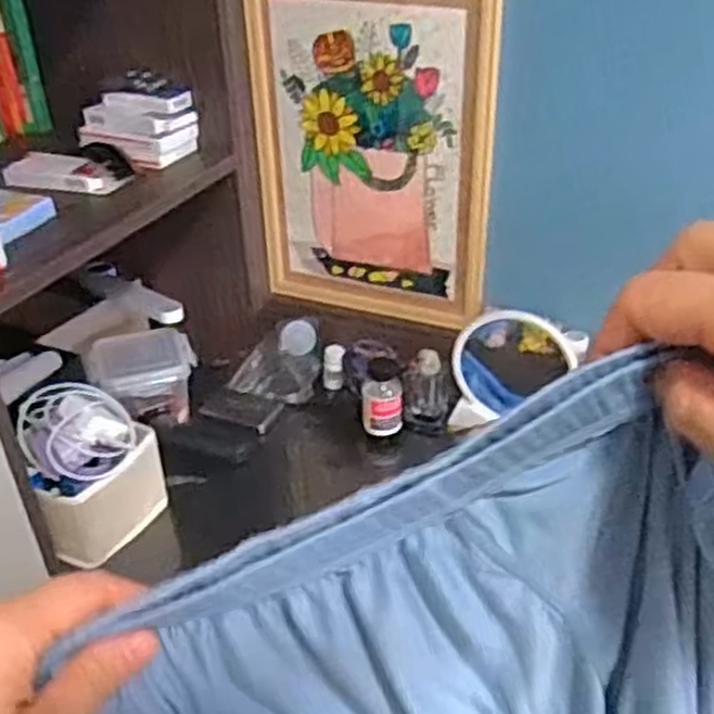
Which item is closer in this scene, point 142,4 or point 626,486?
point 626,486

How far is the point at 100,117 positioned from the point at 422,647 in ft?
3.317

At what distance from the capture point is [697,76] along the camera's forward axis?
1.057 metres

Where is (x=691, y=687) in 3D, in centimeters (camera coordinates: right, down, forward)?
(13.7, 13.6, 33.0)

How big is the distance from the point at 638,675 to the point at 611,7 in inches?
37.10

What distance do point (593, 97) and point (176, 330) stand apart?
2.156ft

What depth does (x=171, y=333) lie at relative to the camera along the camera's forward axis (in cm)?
126.2

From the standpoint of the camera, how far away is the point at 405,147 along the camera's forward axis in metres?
1.130

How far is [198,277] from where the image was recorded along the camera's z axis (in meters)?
1.319

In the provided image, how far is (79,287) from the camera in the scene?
127.7cm

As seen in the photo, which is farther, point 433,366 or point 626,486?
point 433,366

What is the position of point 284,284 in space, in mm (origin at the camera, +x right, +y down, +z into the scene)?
(-109, -105, 1312)

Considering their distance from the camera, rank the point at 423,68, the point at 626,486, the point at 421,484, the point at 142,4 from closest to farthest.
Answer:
the point at 421,484 < the point at 626,486 < the point at 423,68 < the point at 142,4

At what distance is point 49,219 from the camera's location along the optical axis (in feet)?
3.236

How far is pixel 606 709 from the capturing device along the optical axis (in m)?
0.349

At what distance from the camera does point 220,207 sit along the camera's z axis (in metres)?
1.255

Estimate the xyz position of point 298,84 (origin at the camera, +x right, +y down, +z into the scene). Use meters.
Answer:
(-0.075, -0.351, 1.153)

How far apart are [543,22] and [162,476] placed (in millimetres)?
755

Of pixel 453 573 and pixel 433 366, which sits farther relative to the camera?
pixel 433 366

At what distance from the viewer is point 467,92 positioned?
1.065 metres

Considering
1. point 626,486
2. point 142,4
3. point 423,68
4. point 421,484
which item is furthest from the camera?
point 142,4

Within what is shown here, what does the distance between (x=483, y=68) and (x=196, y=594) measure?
91.0 cm

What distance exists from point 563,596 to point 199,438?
0.899m
